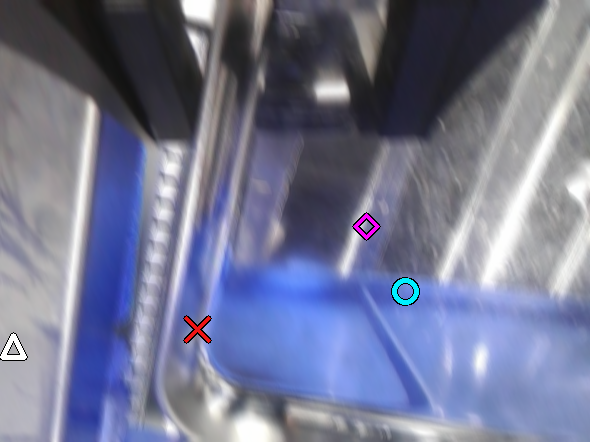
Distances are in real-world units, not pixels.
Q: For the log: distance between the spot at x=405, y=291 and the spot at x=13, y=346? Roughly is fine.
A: 18 cm
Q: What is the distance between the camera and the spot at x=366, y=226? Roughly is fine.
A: 23 cm
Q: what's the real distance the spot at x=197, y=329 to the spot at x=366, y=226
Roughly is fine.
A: 11 cm
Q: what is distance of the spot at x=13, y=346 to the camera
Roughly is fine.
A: 17 cm
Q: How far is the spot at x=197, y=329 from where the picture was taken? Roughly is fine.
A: 15 cm
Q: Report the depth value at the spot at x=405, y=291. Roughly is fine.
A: 24 cm
